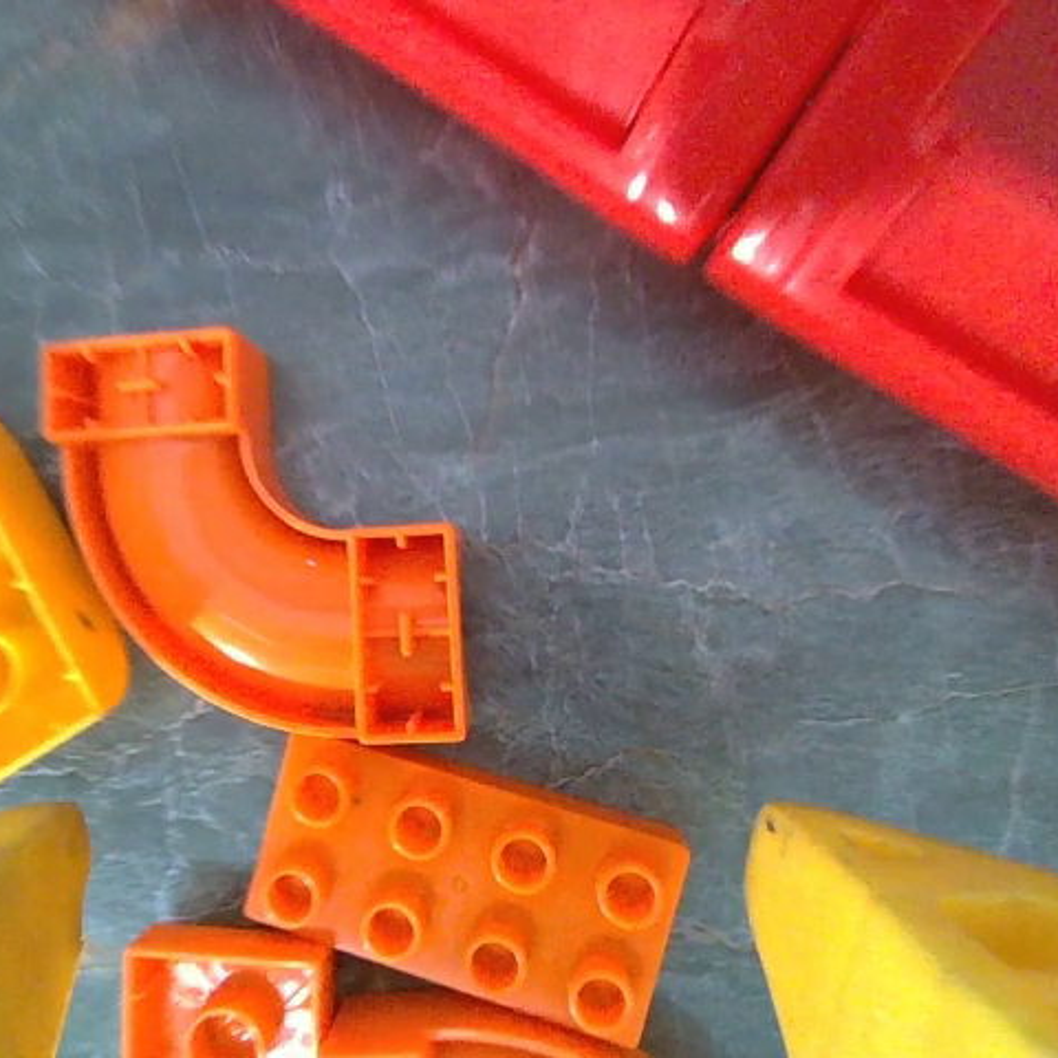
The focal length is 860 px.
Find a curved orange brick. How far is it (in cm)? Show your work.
Location: (210, 607)
Edges: (42, 356), (461, 737)
Apparent span = sqrt((461 - 42)**2 + (737 - 356)**2) = 566 px
True span ~ 8.8 cm
Depth = focal length * true span / apparent span = 860 * 8.8 / 566 = 13.4 cm
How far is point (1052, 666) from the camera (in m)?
0.131
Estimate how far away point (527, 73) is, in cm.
11.0
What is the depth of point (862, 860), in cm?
7.6
